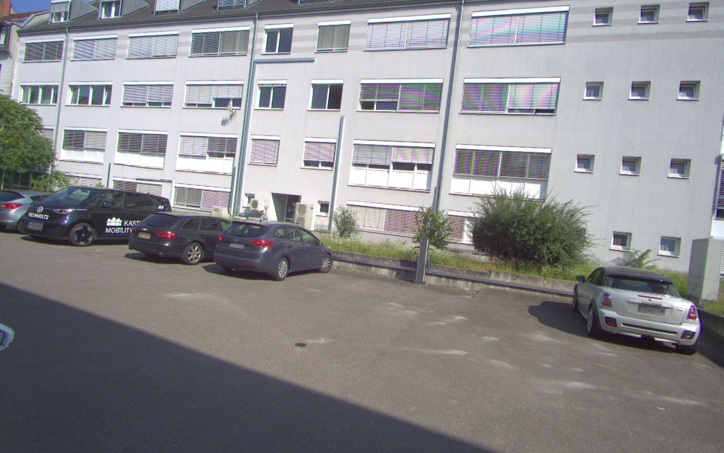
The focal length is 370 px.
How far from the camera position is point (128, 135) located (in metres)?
25.6

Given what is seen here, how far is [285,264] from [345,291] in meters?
1.86

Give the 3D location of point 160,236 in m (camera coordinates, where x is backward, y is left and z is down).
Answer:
(-9.96, 5.44, -0.01)

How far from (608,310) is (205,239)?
10147 millimetres

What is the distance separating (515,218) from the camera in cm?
1288

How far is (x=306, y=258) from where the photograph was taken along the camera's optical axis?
10.9m

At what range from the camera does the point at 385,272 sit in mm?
13106

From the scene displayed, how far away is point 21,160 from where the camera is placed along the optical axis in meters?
22.3

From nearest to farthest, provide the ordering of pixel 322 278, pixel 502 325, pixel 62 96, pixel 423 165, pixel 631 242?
pixel 502 325 → pixel 322 278 → pixel 631 242 → pixel 423 165 → pixel 62 96

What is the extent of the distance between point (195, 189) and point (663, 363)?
22956 mm

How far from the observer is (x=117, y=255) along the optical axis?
10.9 m

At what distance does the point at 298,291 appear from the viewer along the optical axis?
8400 mm

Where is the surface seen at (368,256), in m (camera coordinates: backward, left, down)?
(-13.30, -0.18, 0.70)

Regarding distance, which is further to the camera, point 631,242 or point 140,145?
point 140,145

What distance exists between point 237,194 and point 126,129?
9.93 metres

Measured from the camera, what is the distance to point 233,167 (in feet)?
72.1

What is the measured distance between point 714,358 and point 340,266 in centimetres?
1004

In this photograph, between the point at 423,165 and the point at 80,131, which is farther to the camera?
the point at 80,131

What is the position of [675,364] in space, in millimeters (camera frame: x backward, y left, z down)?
(-6017, -5048, 1994)

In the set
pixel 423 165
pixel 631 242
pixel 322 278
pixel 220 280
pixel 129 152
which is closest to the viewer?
pixel 220 280

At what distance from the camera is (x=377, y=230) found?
19025mm

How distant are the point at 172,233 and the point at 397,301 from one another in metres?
6.25

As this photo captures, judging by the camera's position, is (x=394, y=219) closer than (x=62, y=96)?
Yes
